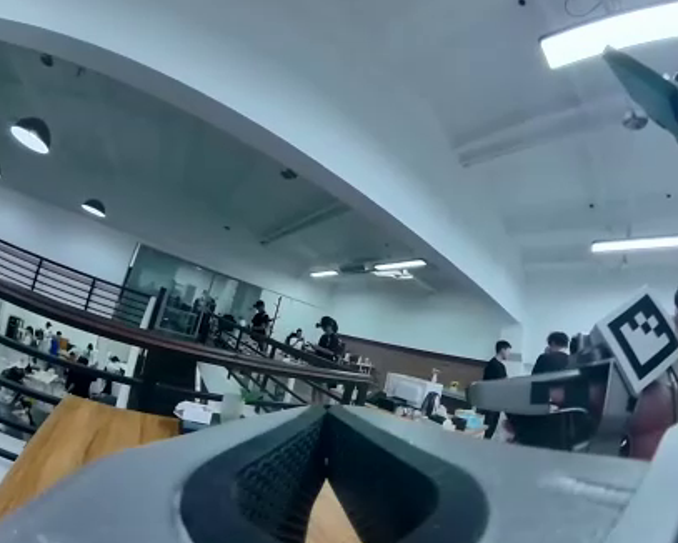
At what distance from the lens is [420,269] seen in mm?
5148

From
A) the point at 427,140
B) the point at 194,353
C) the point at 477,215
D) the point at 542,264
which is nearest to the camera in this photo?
the point at 194,353

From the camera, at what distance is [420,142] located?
7.372ft

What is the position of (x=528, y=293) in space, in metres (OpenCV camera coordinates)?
(3.410, 0.367, 3.928)

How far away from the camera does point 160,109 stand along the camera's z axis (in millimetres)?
2788

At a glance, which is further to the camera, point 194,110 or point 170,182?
point 170,182

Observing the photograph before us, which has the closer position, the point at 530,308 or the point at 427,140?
the point at 427,140

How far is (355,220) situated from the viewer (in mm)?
4762

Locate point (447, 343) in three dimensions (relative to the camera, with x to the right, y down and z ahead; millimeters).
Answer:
(2167, 1430, 4699)

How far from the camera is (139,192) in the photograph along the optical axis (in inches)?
180.66

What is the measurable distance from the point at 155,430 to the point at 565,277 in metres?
5.38

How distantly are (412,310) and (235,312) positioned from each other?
4.07m

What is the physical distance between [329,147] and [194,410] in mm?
1566

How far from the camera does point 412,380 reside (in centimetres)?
210.3

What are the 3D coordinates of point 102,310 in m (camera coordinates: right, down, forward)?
(-5.432, 0.834, 4.447)

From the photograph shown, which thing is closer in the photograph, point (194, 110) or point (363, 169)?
point (194, 110)

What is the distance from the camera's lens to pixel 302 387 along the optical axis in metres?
2.71

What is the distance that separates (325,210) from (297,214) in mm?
857

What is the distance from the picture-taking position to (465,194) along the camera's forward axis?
2.73m

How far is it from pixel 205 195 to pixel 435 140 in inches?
182.12

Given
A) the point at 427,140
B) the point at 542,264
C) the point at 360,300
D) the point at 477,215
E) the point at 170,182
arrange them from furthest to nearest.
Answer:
the point at 360,300, the point at 170,182, the point at 542,264, the point at 477,215, the point at 427,140

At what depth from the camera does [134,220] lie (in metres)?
4.53

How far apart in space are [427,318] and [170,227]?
598.6cm
